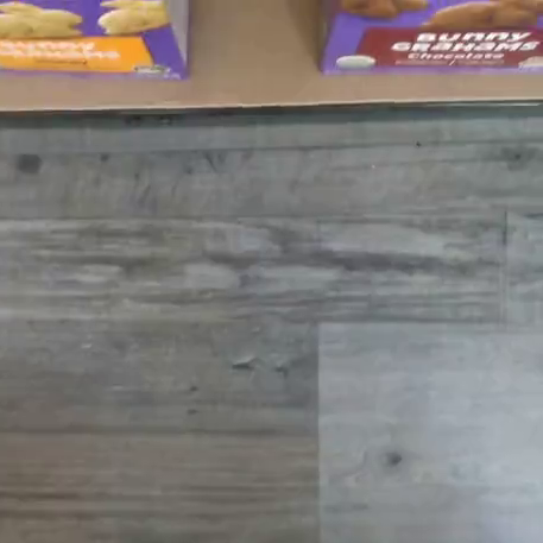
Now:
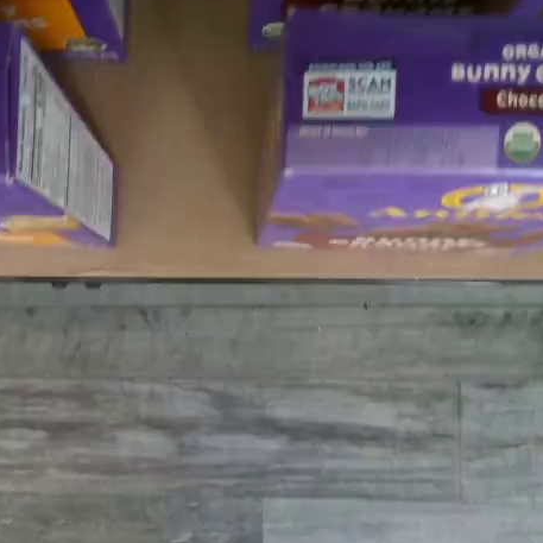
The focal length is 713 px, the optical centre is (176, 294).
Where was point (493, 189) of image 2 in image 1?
out of view
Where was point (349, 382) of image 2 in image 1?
[401, 215]
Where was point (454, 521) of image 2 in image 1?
[497, 340]
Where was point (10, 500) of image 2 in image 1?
[89, 328]
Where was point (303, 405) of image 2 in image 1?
[357, 238]
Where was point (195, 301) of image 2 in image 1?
[256, 144]
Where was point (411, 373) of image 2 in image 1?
[460, 206]
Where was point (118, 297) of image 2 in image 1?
[184, 142]
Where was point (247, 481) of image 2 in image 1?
[304, 308]
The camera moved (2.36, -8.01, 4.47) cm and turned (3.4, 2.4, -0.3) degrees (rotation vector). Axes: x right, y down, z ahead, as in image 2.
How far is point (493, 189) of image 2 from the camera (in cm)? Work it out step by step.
Match in image 1: out of view, so can't triangulate
Depth: about 21.4 cm
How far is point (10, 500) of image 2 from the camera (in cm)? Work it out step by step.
Match in image 1: (89, 328)
Lens distortion: small
Without the rotation = (89, 328) rotated by (-3.4, -2.4, 0.3) degrees = (58, 370)
Shift in y = 370 - 500 = -130 px
Pixels from centre = 370 - 294 = 76 px
Depth = (focal length * move down - pixels from centre * move ahead) / shift = (713 * (-8.01) - 76 * 4.47) / (-130) = (-5711.13 - 339.72) / (-130) = -6050.85 / (-130) = 46.5 cm
